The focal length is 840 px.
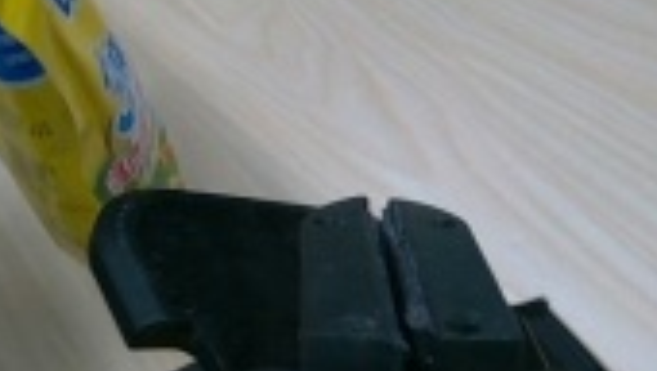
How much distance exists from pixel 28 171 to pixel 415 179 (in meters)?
0.14

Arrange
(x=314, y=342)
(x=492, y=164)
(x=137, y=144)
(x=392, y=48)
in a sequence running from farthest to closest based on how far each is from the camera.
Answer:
1. (x=392, y=48)
2. (x=492, y=164)
3. (x=137, y=144)
4. (x=314, y=342)

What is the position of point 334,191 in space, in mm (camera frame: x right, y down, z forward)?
(2, 2, 300)

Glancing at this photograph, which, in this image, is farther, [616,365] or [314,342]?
[616,365]

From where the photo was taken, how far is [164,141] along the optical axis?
23.5 centimetres

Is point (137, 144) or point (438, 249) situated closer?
point (438, 249)

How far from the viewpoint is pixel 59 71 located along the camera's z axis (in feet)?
0.59

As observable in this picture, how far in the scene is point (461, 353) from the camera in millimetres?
78

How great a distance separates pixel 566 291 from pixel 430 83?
4.23 inches

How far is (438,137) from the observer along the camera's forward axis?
313 mm

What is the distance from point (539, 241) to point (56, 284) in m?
0.16

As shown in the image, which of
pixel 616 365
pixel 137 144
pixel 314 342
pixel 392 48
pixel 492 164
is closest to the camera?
pixel 314 342

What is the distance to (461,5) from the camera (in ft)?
1.20

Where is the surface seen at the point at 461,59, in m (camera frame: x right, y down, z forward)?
(0.053, -0.050, 0.341)

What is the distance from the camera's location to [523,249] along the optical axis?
275mm

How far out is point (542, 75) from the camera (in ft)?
1.09

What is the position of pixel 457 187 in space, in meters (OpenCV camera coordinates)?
(0.045, 0.001, 0.296)

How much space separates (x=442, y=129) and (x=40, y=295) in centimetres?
15.5

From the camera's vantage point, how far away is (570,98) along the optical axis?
32.1 centimetres

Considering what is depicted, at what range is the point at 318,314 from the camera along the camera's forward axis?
0.266ft

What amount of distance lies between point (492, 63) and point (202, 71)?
0.12m

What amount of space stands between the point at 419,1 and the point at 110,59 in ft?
0.64

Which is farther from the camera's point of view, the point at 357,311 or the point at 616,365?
the point at 616,365
